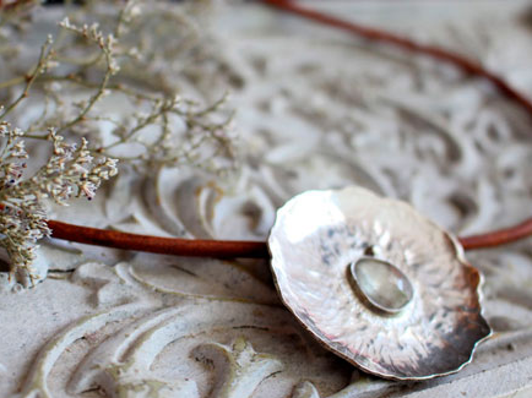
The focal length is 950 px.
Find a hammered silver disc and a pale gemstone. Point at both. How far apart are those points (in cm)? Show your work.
Hammered silver disc: pixel (345, 310), depth ~ 15.3 cm
Pale gemstone: pixel (381, 284), depth ~ 15.6 cm
Difference in the image plane ~ 0.8 cm
Depth difference = 15.6 - 15.3 = 0.3 cm
Total distance = sqrt(difference in the image plane**2 + depth difference**2) = sqrt(0.8**2 + 0.3**2) = 0.9 cm
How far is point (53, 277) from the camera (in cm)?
15.2
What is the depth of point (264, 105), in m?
0.205
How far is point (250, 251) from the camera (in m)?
0.157
